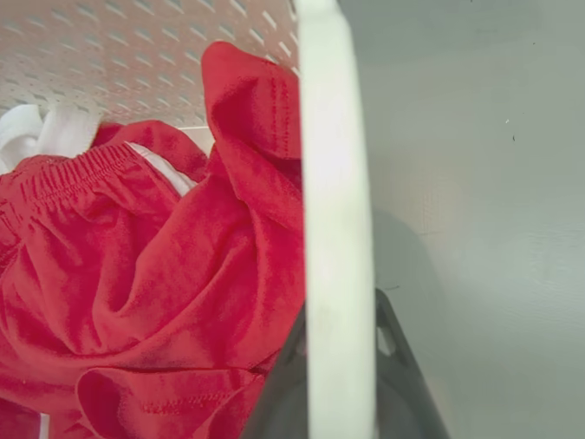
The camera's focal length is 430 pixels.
Question: Of the two, the spot at (37, 337) and the spot at (361, 11), which is closest to the camera? Answer in JSON.
Answer: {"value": "spot at (37, 337)"}

Question: Of the two, the spot at (413, 300) and the spot at (115, 132), which is closest to the camera? Answer in JSON.
Answer: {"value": "spot at (413, 300)"}

Question: Of the two, the spot at (275, 157) and the spot at (516, 158), which is closest to the camera? Answer in JSON.
Answer: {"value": "spot at (275, 157)"}

Question: what's the real distance the spot at (473, 205) to the spot at (413, 300)
(Unit: cm) Answer in JSON.
Answer: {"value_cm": 5.6}

Question: How far into the scene is the spot at (473, 205), counting from the camera, in cm? Answer in JSON.
Answer: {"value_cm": 20.4}

Question: Any idea how far the spot at (516, 158) is from the spot at (115, 132), in cm? Answer in JSON.
Answer: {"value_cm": 19.9}

Question: need distance the spot at (37, 337) to the spot at (361, 11)
(Unit: cm) Answer in JSON.
Answer: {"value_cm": 22.6}

